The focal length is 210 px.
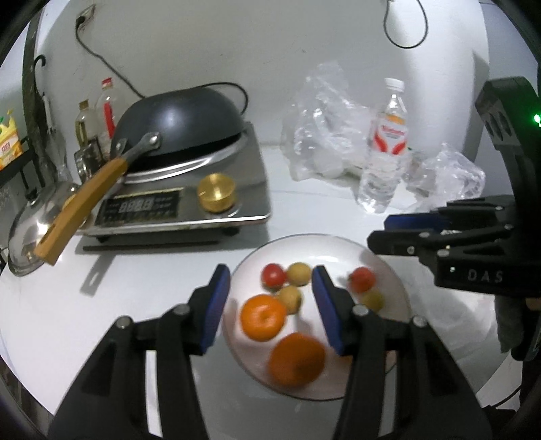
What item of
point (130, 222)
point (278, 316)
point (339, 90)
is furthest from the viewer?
point (339, 90)

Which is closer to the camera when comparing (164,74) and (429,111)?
(164,74)

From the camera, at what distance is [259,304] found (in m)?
0.156

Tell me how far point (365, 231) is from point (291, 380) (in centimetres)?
24.4

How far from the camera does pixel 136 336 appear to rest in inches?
2.42

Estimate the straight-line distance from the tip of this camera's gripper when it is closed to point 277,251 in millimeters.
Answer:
94

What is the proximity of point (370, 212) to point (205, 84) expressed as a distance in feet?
1.741

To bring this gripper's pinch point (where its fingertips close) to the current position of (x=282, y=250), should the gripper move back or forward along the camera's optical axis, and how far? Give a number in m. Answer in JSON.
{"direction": "forward", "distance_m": 0.095}

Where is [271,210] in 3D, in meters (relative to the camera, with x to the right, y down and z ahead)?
(0.003, -0.009, 0.220)

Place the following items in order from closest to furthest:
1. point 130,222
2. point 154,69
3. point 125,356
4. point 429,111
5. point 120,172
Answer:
1. point 125,356
2. point 130,222
3. point 120,172
4. point 154,69
5. point 429,111

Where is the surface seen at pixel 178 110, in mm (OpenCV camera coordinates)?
(-150, -181, 287)

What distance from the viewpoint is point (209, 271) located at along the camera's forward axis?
234mm

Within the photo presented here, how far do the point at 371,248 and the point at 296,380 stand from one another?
0.109 metres

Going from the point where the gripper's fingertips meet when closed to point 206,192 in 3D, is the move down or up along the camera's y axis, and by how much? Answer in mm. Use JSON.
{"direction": "up", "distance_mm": 61}

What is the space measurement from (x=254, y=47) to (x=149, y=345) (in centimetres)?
63.3

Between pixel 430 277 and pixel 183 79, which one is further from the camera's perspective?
pixel 183 79

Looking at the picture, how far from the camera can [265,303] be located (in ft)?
0.517

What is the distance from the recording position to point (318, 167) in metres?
0.403

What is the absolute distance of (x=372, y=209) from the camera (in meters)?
0.326

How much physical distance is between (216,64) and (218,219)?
1.629 feet

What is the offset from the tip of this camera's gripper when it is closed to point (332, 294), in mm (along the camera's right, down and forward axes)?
(29, 0, -44)

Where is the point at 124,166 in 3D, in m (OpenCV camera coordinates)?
(-0.201, -0.073, 0.232)

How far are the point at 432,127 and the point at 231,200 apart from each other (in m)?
0.846

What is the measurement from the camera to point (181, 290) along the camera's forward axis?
209 mm

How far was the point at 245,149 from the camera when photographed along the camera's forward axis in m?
0.330

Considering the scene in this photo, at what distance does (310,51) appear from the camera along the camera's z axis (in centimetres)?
43.6

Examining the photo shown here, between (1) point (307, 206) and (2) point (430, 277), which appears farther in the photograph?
(1) point (307, 206)
